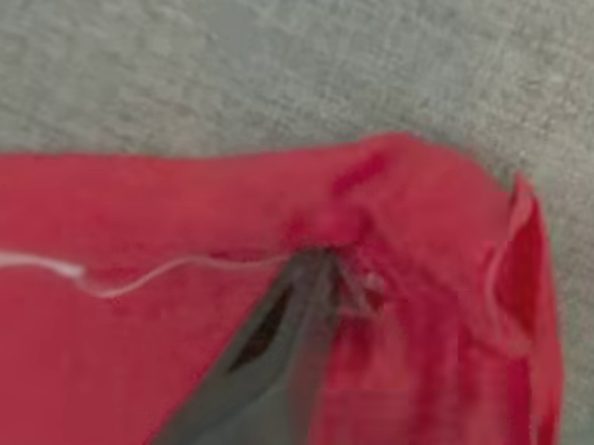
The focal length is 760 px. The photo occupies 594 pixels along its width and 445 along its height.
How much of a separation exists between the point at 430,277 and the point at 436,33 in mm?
34

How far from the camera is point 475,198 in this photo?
0.333 feet

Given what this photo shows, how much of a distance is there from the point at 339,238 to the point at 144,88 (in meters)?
0.03

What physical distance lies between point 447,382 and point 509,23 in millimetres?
52

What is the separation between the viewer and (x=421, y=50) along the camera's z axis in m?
0.10

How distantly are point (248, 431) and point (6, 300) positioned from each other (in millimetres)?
54

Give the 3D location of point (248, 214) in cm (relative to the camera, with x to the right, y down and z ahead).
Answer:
(-0.6, -0.1, 10.9)

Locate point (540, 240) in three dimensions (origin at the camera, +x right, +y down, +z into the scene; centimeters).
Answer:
(3.3, 0.3, 10.1)

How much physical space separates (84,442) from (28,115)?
0.05m

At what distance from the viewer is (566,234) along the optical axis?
10.3 cm

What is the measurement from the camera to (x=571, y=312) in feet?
0.34

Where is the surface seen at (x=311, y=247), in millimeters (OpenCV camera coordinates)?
(2, 3, 107)

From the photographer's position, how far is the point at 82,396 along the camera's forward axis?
118 mm

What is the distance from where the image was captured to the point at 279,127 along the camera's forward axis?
108 mm

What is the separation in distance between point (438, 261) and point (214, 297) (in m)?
0.03

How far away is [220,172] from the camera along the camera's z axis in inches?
4.31

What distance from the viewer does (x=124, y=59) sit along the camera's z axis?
0.360ft

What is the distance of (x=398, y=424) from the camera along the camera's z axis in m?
0.11
